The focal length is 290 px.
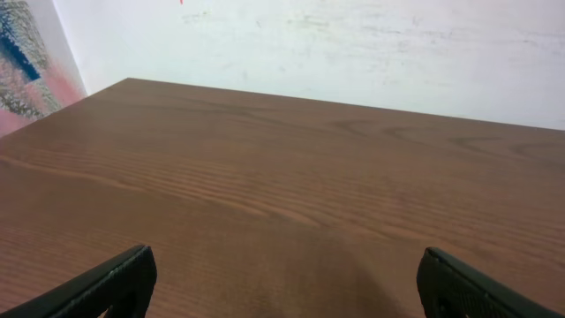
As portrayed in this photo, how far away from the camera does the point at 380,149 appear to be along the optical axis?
18.13 inches

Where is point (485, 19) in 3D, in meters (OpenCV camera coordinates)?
(0.354, -0.246, 0.499)

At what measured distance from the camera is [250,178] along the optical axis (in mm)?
391

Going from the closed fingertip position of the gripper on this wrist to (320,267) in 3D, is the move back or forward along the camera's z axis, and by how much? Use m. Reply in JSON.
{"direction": "forward", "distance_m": 0.184}

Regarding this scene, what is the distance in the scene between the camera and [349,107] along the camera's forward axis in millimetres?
597

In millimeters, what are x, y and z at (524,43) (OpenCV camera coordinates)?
(425, -205, 501)

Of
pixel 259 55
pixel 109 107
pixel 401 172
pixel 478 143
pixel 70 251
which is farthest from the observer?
pixel 259 55

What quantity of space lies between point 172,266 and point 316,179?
8.11 inches

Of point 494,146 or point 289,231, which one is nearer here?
point 289,231

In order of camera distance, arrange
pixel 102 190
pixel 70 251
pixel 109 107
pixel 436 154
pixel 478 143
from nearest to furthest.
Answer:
pixel 70 251 < pixel 102 190 < pixel 436 154 < pixel 478 143 < pixel 109 107

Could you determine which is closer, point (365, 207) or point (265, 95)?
point (365, 207)

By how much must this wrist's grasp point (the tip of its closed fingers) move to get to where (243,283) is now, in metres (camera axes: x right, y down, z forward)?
(-0.037, 0.080, 0.169)

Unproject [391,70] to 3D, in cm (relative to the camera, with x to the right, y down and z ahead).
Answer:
(21.7, -18.2, 58.0)

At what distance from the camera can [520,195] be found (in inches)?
14.74

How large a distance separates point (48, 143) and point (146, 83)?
275 millimetres

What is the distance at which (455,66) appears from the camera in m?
0.55

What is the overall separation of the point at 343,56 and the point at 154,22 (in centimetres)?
45.1

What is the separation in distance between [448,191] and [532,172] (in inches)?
6.16

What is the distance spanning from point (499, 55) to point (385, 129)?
0.822ft

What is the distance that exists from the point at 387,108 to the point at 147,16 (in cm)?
59.2

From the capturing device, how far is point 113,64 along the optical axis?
0.76 metres

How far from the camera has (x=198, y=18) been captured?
0.64m

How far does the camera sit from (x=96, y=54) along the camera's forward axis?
761 millimetres

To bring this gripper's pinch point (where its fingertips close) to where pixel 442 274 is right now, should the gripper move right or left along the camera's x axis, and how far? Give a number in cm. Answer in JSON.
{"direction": "right", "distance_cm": 4.6}

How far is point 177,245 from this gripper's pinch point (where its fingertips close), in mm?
237

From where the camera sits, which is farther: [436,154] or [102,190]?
[436,154]

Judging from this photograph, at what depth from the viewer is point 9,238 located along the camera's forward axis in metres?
0.30
